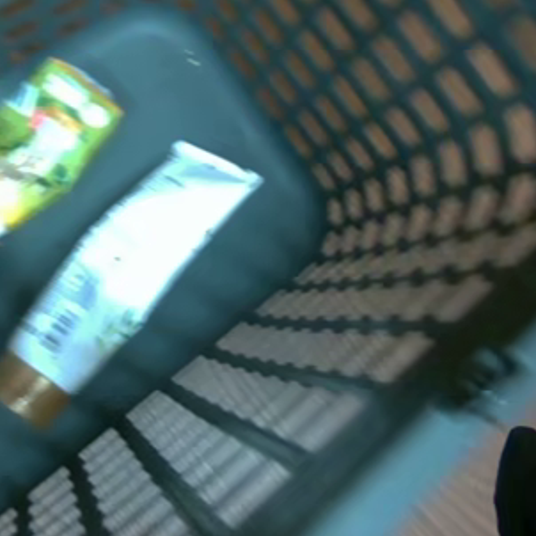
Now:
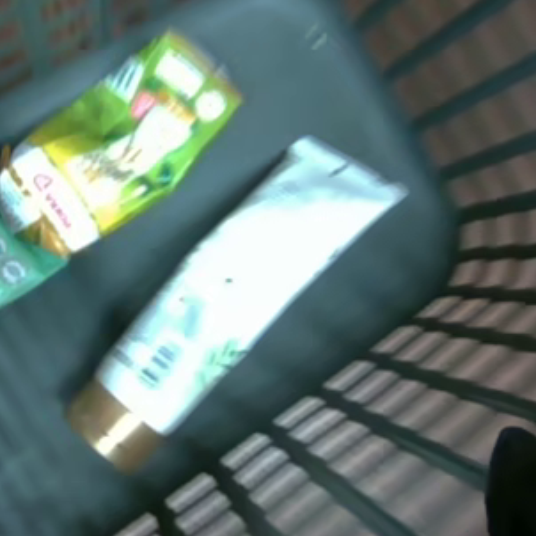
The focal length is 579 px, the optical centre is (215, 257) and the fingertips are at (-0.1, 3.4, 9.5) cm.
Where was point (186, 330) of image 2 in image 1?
[83, 301]
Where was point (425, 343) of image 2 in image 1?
[299, 300]
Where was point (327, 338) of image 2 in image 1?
[214, 307]
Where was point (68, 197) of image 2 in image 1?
out of view
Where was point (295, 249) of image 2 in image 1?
[173, 227]
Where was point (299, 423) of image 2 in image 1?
[188, 375]
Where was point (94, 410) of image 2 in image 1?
[8, 375]
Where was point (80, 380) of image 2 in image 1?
out of view
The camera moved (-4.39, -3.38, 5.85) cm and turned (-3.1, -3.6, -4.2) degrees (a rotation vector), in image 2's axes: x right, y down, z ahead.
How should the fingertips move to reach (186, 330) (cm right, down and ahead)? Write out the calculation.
Match in image 1: (83, 301)
Lens distortion: small
Corrected for the turn = (83, 301) rotated by (3.1, 3.6, 4.2) degrees = (119, 261)
Shift in y = 261 − 330 = -69 px
Pixels from centre = 261 − 257 = 4 px
Depth = (focal length × move down − pixels from centre × move ahead) / shift = (579 × (-3.38) − 4 × 5.85) / (-69) = (-1957.02 − 23.4) / (-69) = -1980.42 / (-69) = 28.7 cm
Right of the camera = (x − centre x) × depth / focal length = (186 − 215) × 28.7 / 579 = -1.4 cm
Down from the camera = (y − centre y) × depth / focal length = (330 − 257) × 28.7 / 579 = 3.6 cm
Offset = (right, down, depth) − fingertips = (-1.4, 3.6, 28.7) − (-0.1, 3.4, 9.5) = (-1.3, 0.2, 19.2) cm
Between the fingers? no
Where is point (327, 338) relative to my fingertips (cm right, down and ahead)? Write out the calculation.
Match in image 1: (214, 307)
Lens distortion: small
Corrected for the turn = (214, 307) rotated by (3.1, 3.6, 4.2) degrees = (248, 277)
Shift in x = 248 − 327 = -79 px
Pixels from centre = 248 − 215 = 33 px
Depth = (focal length × move right − pixels from centre × move ahead) / shift = (579 × (-4.39) − 33 × 5.85) / (-79) = (-2541.81 − 193.05) / (-79) = -2734.86 / (-79) = 34.6 cm
Right of the camera = (x − centre x) × depth / focal length = (327 − 215) × 34.6 / 579 = 6.7 cm
Down from the camera = (y − centre y) × depth / focal length = (338 − 257) × 34.6 / 579 = 4.8 cm
Offset = (right, down, depth) − fingertips = (6.7, 4.8, 34.6) − (-0.1, 3.4, 9.5) = (6.8, 1.4, 25.1) cm
Between the fingers? no
